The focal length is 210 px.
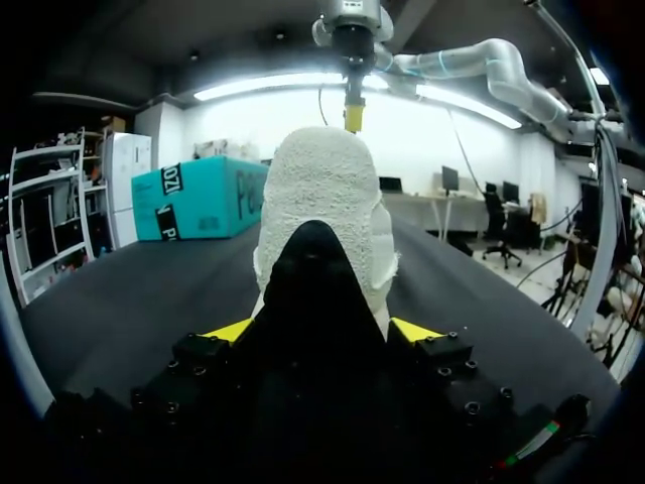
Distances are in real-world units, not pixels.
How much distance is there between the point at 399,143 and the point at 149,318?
3467 millimetres

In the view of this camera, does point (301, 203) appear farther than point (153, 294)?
No

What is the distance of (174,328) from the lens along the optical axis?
0.12m

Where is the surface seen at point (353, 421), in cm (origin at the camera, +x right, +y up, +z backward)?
(1.1, -6.6, -6.0)

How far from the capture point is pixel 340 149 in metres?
0.09

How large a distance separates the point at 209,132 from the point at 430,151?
12.102 feet

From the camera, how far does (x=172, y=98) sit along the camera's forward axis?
2210mm

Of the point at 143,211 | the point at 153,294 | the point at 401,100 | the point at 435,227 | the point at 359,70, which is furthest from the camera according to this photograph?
the point at 435,227

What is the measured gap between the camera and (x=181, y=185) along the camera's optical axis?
0.34 metres

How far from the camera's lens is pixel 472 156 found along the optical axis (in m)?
2.87

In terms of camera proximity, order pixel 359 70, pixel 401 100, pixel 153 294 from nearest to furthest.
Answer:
1. pixel 153 294
2. pixel 359 70
3. pixel 401 100

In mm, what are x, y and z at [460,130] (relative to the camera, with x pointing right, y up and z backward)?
(2399, 2048, -2743)

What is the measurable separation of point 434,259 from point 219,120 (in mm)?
3814

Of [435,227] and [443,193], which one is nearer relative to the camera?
[443,193]

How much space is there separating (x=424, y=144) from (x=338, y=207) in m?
3.60

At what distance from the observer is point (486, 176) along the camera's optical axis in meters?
2.95

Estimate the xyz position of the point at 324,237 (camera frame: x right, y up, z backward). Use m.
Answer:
(0.000, 0.004, -0.080)

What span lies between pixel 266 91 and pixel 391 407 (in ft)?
12.39

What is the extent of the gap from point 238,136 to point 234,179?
3.20 meters

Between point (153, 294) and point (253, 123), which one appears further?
point (253, 123)

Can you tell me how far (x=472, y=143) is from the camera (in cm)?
279.6

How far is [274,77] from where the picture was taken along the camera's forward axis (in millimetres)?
2182

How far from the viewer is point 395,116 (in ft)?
9.00
